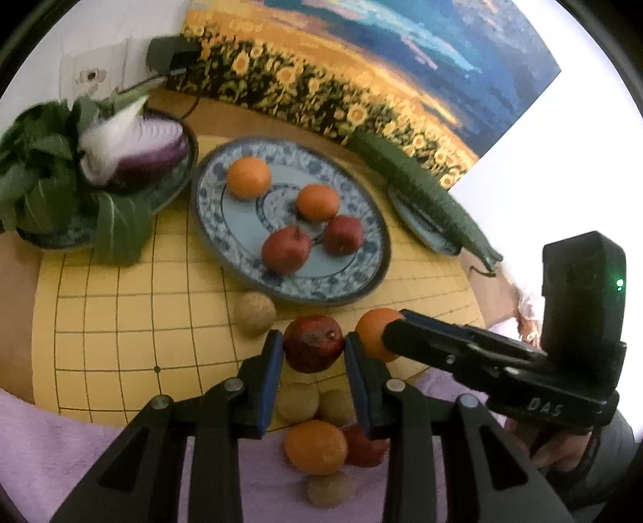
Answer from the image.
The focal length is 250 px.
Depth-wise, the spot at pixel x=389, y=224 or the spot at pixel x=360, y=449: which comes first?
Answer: the spot at pixel x=360, y=449
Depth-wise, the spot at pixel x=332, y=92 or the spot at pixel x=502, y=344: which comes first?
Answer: the spot at pixel x=502, y=344
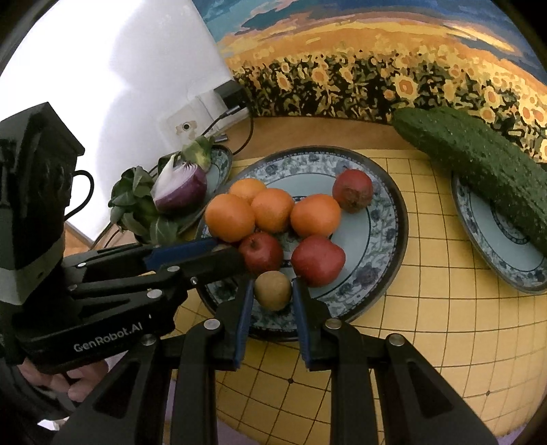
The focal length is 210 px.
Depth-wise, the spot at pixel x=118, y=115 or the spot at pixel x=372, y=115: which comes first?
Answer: the spot at pixel x=372, y=115
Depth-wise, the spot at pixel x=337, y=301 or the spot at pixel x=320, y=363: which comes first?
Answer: the spot at pixel x=320, y=363
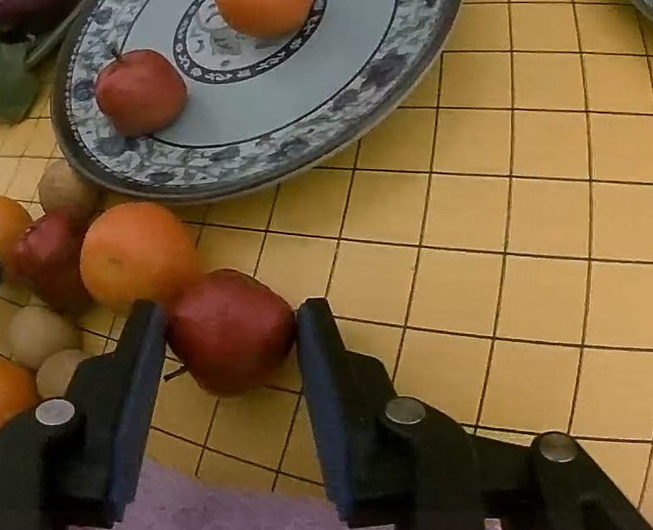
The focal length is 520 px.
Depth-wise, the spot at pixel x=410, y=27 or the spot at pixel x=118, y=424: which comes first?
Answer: the spot at pixel x=118, y=424
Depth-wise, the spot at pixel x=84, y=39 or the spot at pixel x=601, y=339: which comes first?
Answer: the spot at pixel x=601, y=339
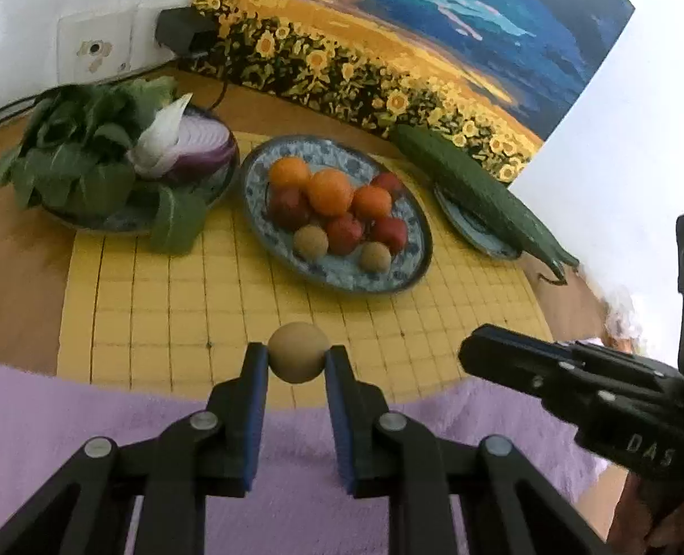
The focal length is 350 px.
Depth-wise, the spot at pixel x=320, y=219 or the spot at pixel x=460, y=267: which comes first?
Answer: the spot at pixel x=320, y=219
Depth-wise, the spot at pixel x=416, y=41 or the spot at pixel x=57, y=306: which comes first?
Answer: the spot at pixel x=57, y=306
